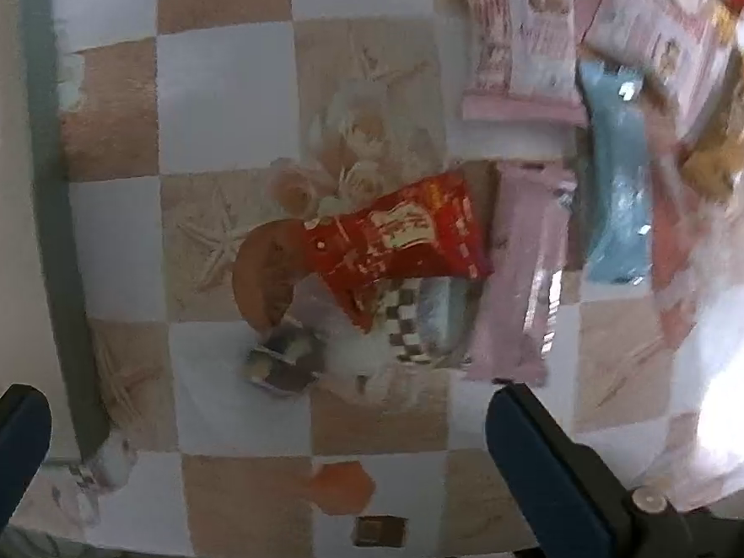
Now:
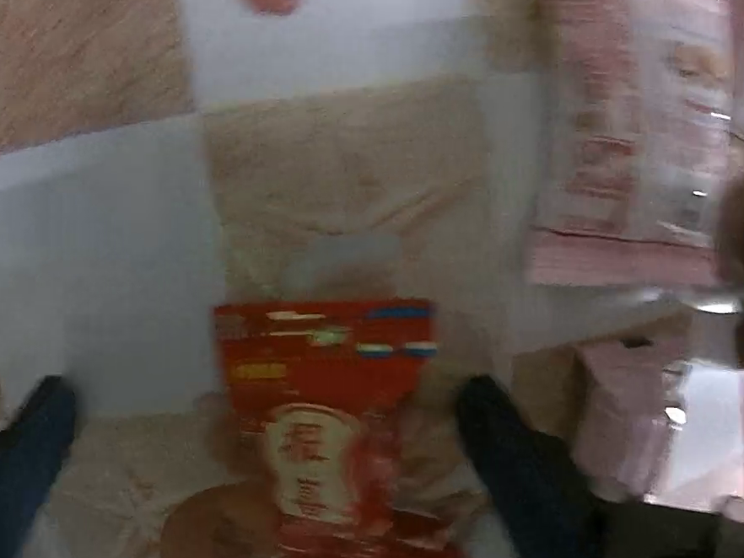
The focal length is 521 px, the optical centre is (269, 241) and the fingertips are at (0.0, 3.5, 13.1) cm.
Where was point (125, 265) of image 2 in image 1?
[241, 85]
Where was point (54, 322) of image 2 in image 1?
[197, 114]
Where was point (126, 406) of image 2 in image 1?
[231, 164]
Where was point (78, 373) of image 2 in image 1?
[202, 141]
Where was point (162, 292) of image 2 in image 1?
[256, 99]
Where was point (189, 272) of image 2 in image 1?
[279, 94]
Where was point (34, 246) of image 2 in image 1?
[197, 76]
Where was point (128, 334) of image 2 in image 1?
[234, 120]
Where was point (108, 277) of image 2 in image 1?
[231, 91]
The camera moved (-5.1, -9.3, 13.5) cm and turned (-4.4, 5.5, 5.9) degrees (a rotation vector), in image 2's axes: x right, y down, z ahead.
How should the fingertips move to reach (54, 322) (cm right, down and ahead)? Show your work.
Same point in image 1: (197, 114)
Lens distortion: too large to triangulate
Depth ≈ 11.5 cm
Right of the camera ≈ -5.1 cm
Down from the camera ≈ 1.9 cm
Offset = (right, down, depth) - fingertips = (-5.1, 1.9, 11.5) - (0.0, 3.5, 13.1) = (-5.1, -1.6, -1.6) cm
Is that point where the fingertips would close? no
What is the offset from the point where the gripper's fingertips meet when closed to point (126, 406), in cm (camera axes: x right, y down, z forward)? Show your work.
Same point in image 1: (231, 164)
Lens distortion: small
With the camera's turn undone = (231, 164) rotated by (4.4, -5.5, -5.9) degrees = (169, 128)
Shift in y = 128 - 406 = -278 px
Pixels from centre = 128 - 241 = -113 px
Depth = (focal length · move down - pixels from centre · move ahead) / shift = (521 · (-9.3) - (-113) · 13.5) / (-278) = (-4845.3 - (-1525.5)) / (-278) = -3319.8 / (-278) = 11.9 cm
Right of the camera ≈ -3.5 cm
Down from the camera ≈ 4.0 cm
Offset = (right, down, depth) - fingertips = (-3.5, 4.0, 11.9) - (0.0, 3.5, 13.1) = (-3.5, 0.5, -1.2) cm
Is that point where the fingertips would close? maybe
